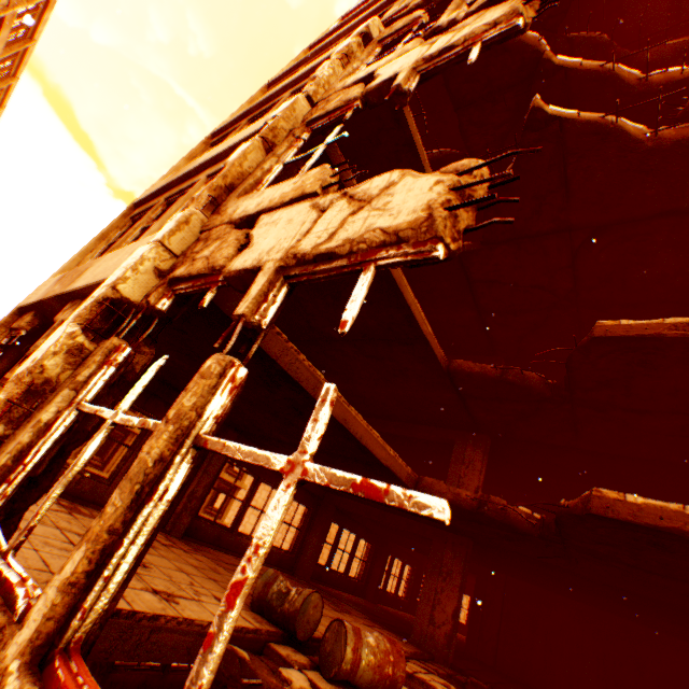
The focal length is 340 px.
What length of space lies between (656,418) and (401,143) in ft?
26.1

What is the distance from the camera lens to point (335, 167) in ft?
8.50

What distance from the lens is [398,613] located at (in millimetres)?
14336

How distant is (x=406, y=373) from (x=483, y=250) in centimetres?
380

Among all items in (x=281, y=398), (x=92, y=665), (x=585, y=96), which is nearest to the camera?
(x=281, y=398)

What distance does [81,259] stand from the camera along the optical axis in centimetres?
666

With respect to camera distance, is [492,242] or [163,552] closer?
[163,552]

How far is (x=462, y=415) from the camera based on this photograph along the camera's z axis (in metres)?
10.2

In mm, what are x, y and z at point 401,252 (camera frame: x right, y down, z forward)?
(248, -404, 1511)

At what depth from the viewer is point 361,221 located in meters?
1.77

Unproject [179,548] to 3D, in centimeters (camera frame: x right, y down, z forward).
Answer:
(-316, 390, 659)

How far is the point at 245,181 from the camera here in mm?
3652

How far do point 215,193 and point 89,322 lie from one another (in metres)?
1.71

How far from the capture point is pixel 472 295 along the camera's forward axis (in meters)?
10.5

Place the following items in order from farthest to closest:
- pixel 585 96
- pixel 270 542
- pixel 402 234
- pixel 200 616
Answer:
pixel 585 96, pixel 200 616, pixel 402 234, pixel 270 542

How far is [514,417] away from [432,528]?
390cm

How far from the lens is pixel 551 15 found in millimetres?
9359

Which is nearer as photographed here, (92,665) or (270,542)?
(270,542)

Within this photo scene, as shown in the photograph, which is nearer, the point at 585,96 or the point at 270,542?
the point at 270,542

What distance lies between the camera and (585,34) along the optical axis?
9531 millimetres

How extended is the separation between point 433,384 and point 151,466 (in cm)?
874

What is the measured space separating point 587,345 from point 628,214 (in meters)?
3.09

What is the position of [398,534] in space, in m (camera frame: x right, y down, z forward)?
(2.35, 8.22, 14.90)
